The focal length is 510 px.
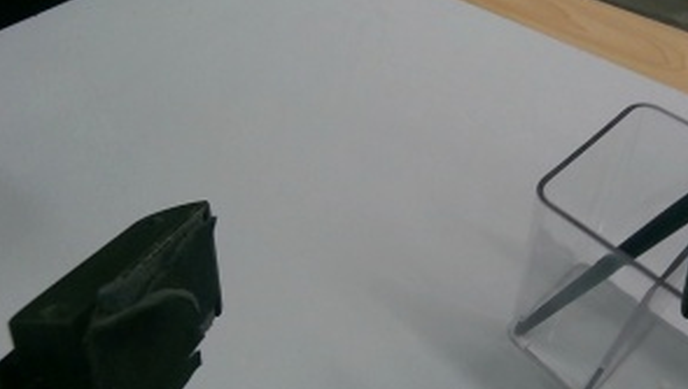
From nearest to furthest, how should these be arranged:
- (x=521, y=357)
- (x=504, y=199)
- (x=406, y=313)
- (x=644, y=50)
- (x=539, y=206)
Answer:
(x=539, y=206) < (x=521, y=357) < (x=406, y=313) < (x=504, y=199) < (x=644, y=50)

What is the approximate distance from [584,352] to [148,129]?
302mm

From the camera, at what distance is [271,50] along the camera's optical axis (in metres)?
0.400

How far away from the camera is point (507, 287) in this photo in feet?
0.785

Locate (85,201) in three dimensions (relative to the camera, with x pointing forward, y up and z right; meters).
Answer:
(0.323, -0.004, -0.154)

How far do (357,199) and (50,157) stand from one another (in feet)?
0.695

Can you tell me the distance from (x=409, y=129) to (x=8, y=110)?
293 millimetres

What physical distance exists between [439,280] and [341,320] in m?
0.052

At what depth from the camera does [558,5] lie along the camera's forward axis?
0.419m

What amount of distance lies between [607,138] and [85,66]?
39.5cm

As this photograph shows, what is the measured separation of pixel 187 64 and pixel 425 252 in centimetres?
25.1

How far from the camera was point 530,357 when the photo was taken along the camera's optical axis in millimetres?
216

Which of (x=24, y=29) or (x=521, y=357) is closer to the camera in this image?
(x=521, y=357)

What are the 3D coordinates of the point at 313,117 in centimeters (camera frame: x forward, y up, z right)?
(34.2, 5.1, -1.9)

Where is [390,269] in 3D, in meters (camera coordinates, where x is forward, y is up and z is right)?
(0.257, -0.038, 0.024)

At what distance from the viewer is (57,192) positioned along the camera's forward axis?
0.333 m

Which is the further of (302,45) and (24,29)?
(24,29)

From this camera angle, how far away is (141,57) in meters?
0.417

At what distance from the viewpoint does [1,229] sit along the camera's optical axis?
320 mm

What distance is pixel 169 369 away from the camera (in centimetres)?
7.5

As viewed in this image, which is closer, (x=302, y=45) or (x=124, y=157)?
(x=124, y=157)

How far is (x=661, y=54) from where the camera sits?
36.1cm

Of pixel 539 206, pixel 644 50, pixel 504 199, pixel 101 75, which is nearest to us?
pixel 539 206
